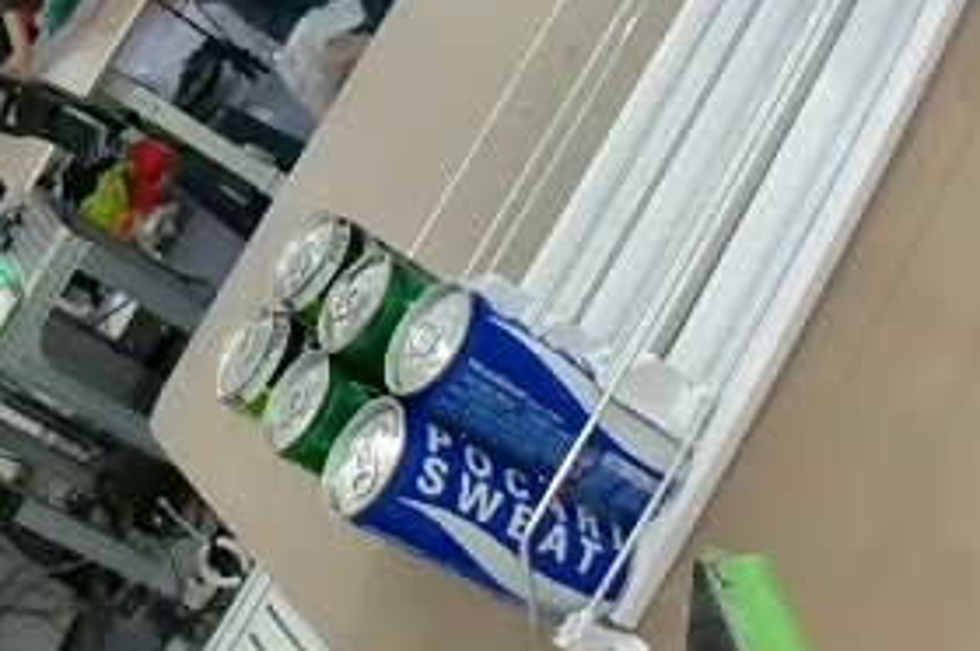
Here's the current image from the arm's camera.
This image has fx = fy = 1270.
[request] Next: overall length of the blue Pocari Sweat can seen at (474, 372). Measure in cm.
[reply] Approx. 13 centimeters.
[request] Before I pick it up, is the blue Pocari Sweat can seen at (474, 372) wider than 2.8 centimeters? Yes or no?
[reply] Yes.
[request] What's the spatial distance between the can rack seen at (684, 260) and the blue Pocari Sweat can seen at (474, 372) in cm?
[reply] Approx. 18 centimeters.
[request] So which is further, the can rack or the blue Pocari Sweat can seen at (474, 372)?
[reply] The can rack.
